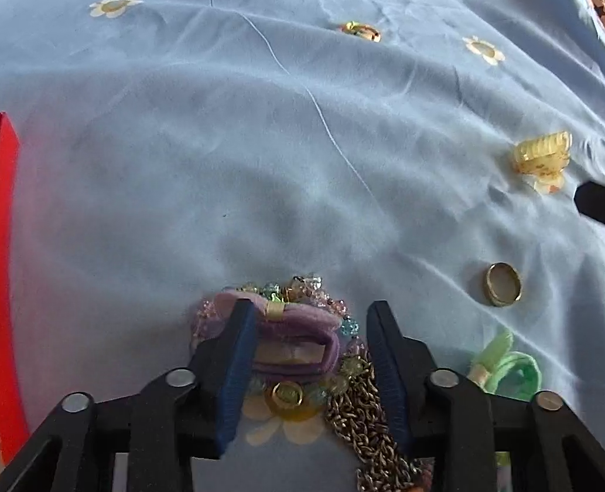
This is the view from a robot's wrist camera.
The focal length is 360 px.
Query: I'm checking: the spot at pixel [249, 414] further than 30 cm from the camera? Yes or no?
Result: no
Query: Can you tell how far the spot at pixel [99, 269] is from the camera? Answer in cm.
Result: roughly 14.4 cm
Query: how far away is the spot at pixel [410, 32] from the camera in this shot
Answer in cm.
Result: roughly 26.2 cm
Query: The spot at pixel [99, 269] from the spot at pixel [438, 423], distance? Answer in cm.
Result: roughly 14.5 cm
Query: camera to the spot at pixel [94, 209] distance pls
Answer in cm.
Result: roughly 15.6 cm
Query: Find the distance between the spot at pixel [537, 432] and the camera. Answer in cm.
Result: roughly 5.9 cm
Query: Estimate the distance that separates the spot at pixel [249, 414] and the spot at pixel [537, 432]. Answer in cm.
Result: roughly 10.2 cm
